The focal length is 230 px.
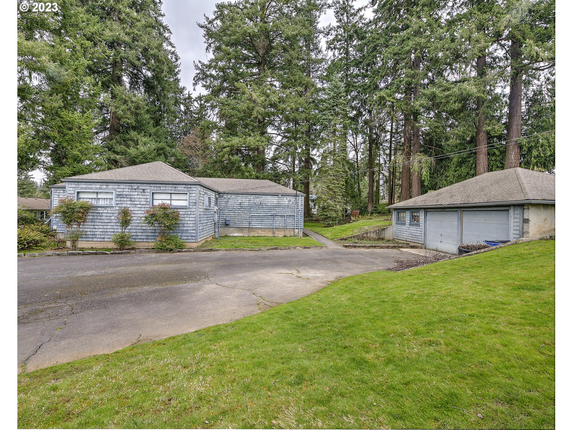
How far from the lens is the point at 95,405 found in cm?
240

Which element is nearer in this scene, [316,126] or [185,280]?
[185,280]

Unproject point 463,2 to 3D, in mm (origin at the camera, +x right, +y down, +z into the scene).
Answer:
(12806, -15322, 16938)

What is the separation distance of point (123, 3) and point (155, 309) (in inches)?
1136

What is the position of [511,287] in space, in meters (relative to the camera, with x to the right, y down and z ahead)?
(4.67, 1.51, 4.86)

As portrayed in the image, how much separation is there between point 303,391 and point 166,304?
4248 millimetres

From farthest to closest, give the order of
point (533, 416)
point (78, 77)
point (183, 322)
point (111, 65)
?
point (111, 65)
point (78, 77)
point (183, 322)
point (533, 416)

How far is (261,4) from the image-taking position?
942 inches

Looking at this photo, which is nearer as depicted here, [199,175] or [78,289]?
[78,289]

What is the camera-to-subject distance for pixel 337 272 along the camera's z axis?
27.6 feet

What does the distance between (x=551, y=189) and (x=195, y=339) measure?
1450 cm

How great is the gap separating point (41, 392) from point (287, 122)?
1115 inches

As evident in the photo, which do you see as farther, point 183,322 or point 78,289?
point 78,289

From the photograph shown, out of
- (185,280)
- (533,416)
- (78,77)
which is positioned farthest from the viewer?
(78,77)

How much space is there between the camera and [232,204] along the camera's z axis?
61.4ft

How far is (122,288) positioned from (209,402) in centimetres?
564

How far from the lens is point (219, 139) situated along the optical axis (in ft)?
80.4

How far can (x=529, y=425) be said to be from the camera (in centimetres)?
186

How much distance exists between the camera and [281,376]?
2.76 m

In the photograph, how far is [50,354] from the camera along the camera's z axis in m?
3.55

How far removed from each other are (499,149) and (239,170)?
22.9 metres

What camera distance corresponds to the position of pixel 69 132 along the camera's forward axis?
57.4 ft

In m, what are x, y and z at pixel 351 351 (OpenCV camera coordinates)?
(0.88, 1.86, 3.20)
